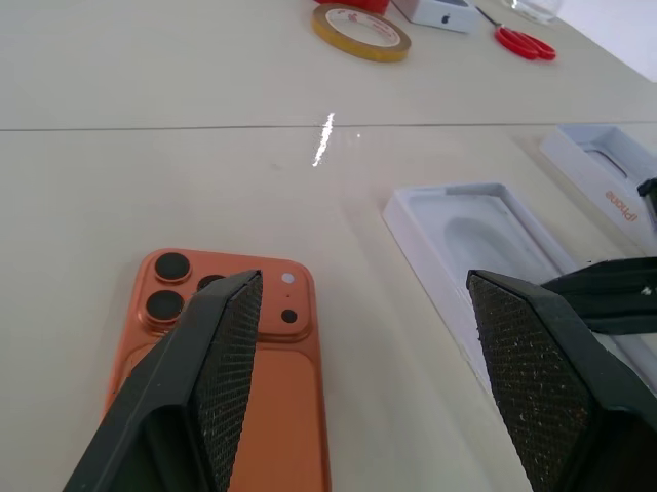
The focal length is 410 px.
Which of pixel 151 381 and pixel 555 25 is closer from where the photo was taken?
pixel 151 381

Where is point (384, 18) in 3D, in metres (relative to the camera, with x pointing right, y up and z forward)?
(0.063, 0.257, 0.452)

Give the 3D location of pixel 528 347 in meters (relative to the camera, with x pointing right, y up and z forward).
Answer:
(0.037, -0.019, 0.074)

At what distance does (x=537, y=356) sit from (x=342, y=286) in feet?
0.457

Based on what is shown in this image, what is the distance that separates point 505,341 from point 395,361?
4.20 inches

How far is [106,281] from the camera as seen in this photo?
173 mm

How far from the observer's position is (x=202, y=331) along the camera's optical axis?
0.225 ft

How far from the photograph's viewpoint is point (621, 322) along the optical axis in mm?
177

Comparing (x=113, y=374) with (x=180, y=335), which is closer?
(x=180, y=335)

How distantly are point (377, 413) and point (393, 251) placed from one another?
0.096 metres

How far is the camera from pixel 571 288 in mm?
186

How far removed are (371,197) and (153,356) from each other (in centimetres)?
20.8

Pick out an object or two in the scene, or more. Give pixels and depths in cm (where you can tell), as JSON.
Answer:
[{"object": "phone", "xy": [269, 395]}, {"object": "white box", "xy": [605, 174], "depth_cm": 32.4}]

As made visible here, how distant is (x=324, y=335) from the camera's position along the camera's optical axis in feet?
0.605

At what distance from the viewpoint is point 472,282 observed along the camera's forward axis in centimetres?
10.1

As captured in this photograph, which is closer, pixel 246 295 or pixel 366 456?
pixel 246 295

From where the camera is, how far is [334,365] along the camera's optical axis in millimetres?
176

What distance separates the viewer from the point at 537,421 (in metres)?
0.071
